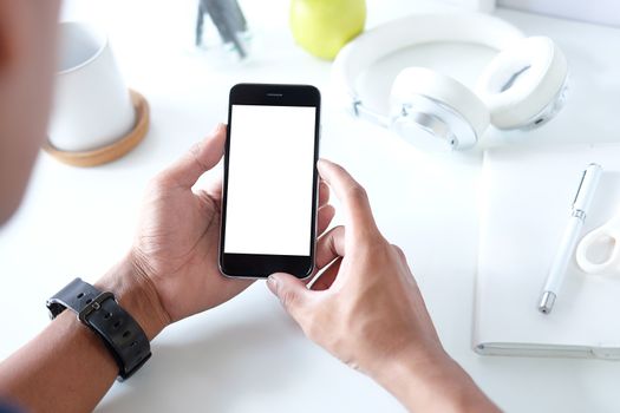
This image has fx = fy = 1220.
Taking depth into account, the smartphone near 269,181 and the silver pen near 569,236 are 22.0 cm apart.
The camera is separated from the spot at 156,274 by 90.0 cm.
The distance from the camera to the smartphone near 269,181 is 89.5 cm.
